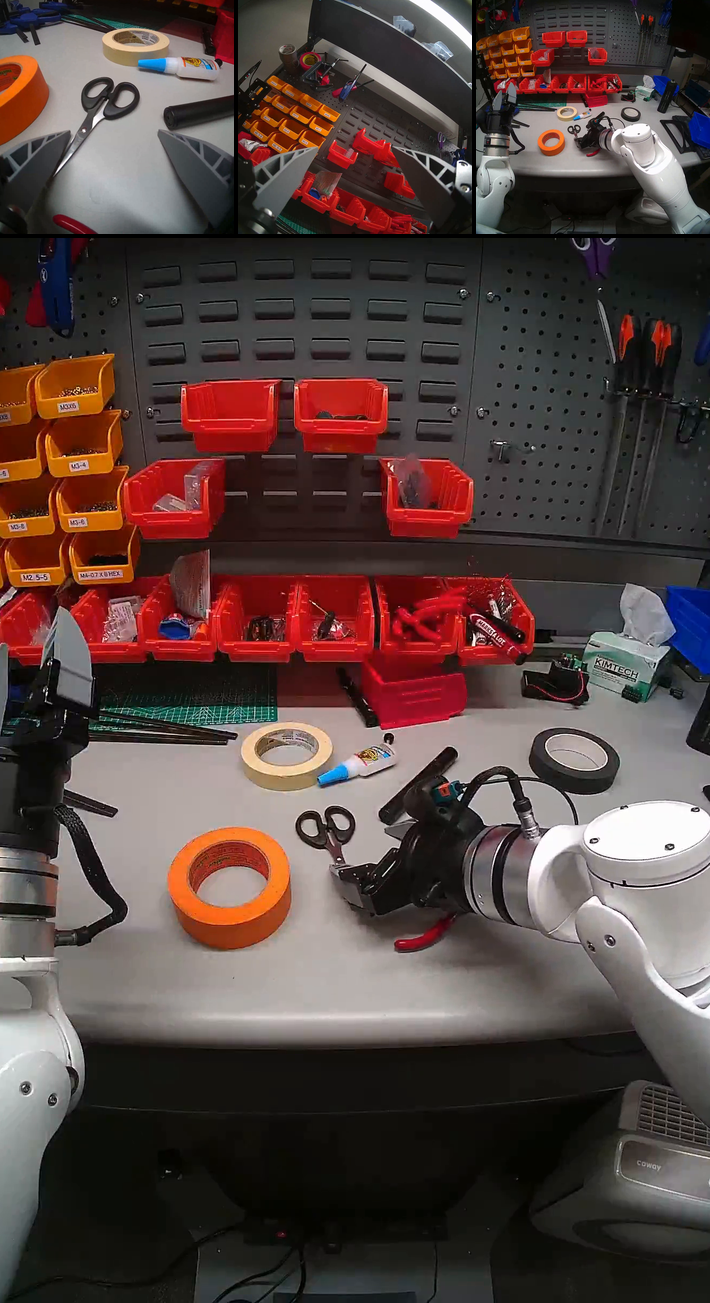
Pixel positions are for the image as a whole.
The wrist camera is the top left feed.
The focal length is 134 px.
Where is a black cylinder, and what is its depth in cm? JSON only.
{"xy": [215, 108], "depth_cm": 11.8}
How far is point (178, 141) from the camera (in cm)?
8.5
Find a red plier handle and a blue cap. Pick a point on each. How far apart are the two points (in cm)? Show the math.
Red plier handle: at (71, 225), depth ≈ 6.4 cm
Blue cap: at (152, 65), depth ≈ 18.0 cm
Difference in the image plane ≈ 14.1 cm
Depth difference = 18.0 − 6.4 = 11.6 cm
Distance = √(difference in the image plane² + depth difference²) = √(14.1² + 11.6²) = 18.3 cm
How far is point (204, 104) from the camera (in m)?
0.120
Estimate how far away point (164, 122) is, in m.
0.128
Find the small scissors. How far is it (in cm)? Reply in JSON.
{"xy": [104, 107], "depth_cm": 14.0}
